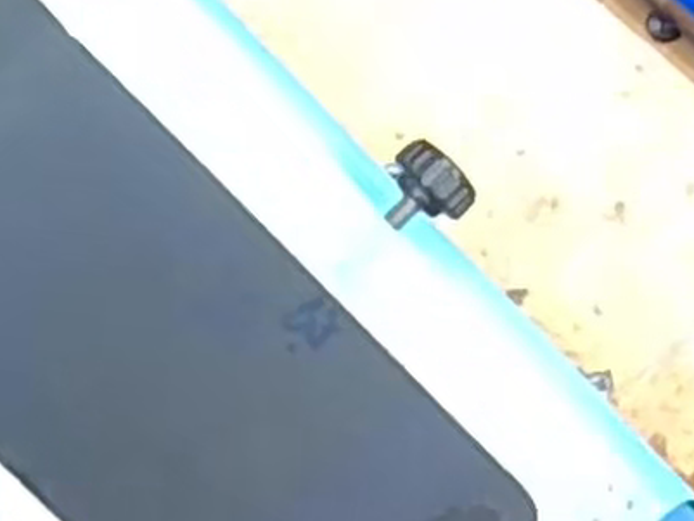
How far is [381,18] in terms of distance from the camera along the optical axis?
1.259 ft

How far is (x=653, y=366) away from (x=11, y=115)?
0.753 ft

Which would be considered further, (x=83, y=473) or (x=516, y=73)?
(x=516, y=73)

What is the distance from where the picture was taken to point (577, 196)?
1.283 ft

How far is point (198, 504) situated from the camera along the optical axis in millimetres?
252

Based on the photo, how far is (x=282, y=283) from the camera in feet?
0.818

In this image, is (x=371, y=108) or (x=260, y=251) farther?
(x=371, y=108)

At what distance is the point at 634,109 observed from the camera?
1.276 feet

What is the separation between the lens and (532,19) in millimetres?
385

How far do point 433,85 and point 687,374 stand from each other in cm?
11.9

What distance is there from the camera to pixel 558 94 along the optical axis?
38.9 cm

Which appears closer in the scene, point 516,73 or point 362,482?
point 362,482

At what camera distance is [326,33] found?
0.383m

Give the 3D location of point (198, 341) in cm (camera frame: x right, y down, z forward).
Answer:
(-2.9, 1.6, 24.9)

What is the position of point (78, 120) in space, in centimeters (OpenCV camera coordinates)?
(-5.1, -2.6, 24.1)

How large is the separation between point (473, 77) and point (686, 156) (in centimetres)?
6.9

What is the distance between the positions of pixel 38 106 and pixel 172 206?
0.031 m

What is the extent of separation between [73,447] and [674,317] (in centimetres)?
21.3

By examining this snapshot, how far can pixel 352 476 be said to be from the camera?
25.6cm

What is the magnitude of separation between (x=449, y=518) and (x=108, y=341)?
0.248 ft

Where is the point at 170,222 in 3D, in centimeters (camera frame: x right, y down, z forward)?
(-3.4, -0.7, 24.5)
